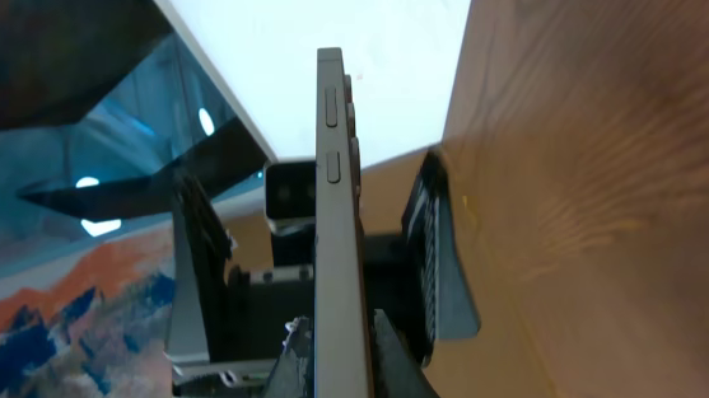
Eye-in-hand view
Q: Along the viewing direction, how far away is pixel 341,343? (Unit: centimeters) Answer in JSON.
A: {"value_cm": 7.3}
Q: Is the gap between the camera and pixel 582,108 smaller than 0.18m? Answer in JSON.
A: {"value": false}
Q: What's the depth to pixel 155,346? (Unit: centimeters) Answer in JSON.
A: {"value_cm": 83.0}
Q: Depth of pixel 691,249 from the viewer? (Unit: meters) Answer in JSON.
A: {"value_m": 0.334}
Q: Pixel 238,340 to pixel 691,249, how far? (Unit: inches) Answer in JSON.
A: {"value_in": 13.7}
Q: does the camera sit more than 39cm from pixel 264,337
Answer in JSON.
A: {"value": false}
